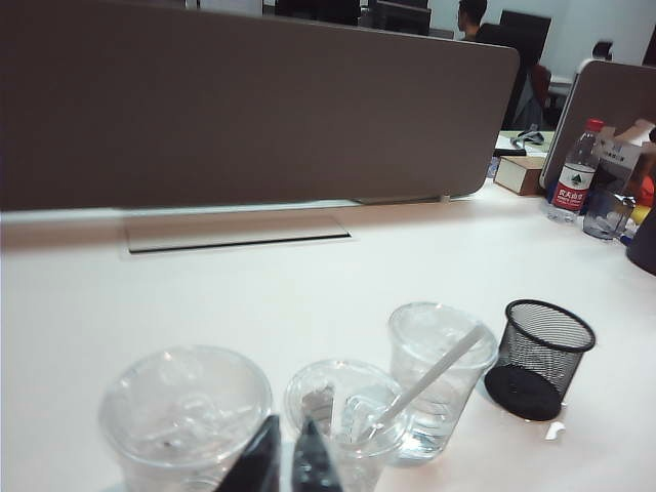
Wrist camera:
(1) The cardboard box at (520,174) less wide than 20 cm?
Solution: Yep.
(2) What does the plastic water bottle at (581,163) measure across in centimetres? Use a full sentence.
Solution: The plastic water bottle at (581,163) is roughly 6 cm across.
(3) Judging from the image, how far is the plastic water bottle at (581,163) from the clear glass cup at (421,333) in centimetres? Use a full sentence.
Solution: The distance of the plastic water bottle at (581,163) from the clear glass cup at (421,333) is about 82 cm.
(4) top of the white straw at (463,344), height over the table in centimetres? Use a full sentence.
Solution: Measured up from the table, the highest point of the white straw at (463,344) is at 19 cm.
